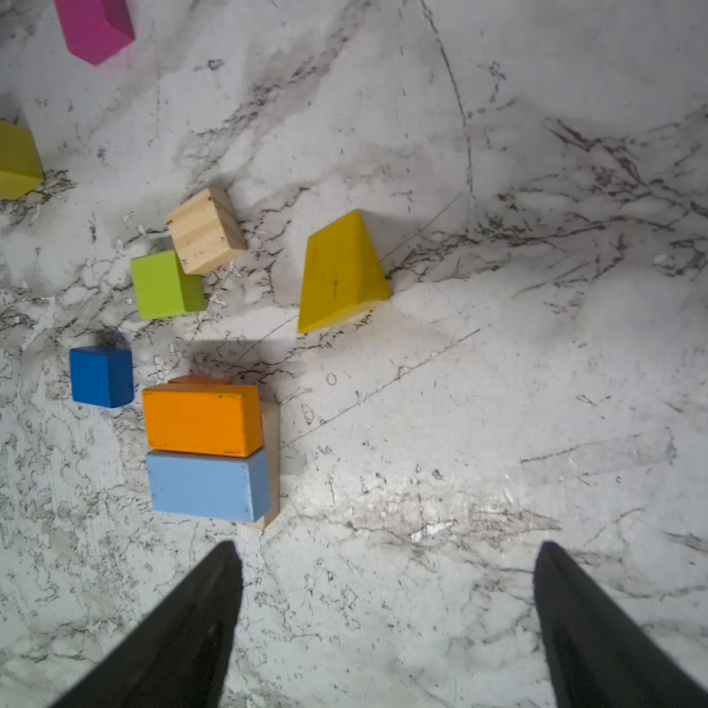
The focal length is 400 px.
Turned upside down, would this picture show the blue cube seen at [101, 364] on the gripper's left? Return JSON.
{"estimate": "no"}
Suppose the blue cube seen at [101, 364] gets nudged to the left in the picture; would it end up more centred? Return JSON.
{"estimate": "no"}
